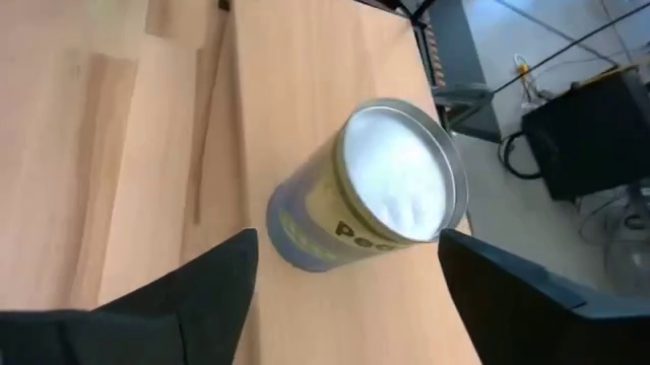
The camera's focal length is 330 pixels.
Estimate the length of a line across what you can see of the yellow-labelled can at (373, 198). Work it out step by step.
True span ≈ 11.5 cm
Edges: (302, 269), (443, 130)
Span in pixels = √((443 − 302)² + (269 − 130)²) = 198 px
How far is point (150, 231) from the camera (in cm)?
21.9
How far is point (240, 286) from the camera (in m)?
0.086
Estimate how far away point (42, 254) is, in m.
0.189
